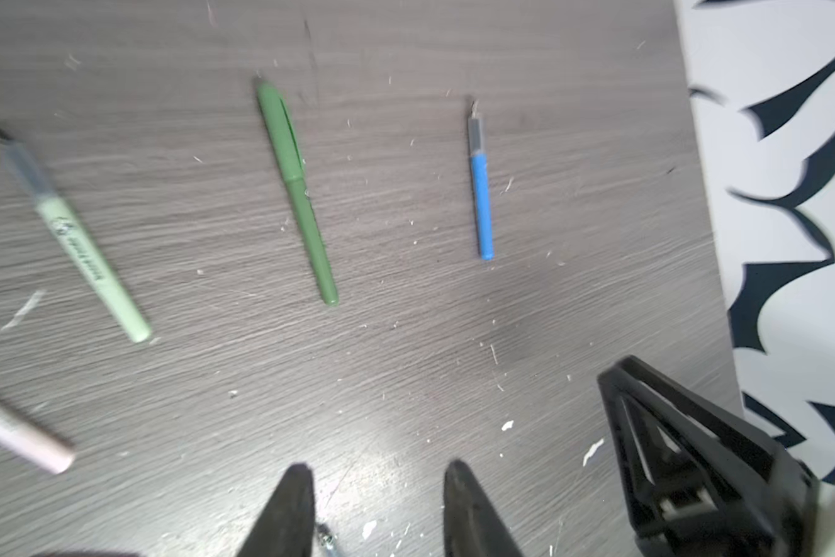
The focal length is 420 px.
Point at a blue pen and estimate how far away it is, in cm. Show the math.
Location: (474, 119)
Edges: (472, 102), (488, 260)
Apparent size = sqrt((488 - 472)**2 + (260 - 102)**2) = 159 px
True size ~ 12.5 cm
Distance from the camera = focal length * true size / apparent size = 420 * 12.5 / 159 = 33.0 cm
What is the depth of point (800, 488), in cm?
21.2
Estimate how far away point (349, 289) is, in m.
0.294
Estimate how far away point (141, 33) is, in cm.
24.5
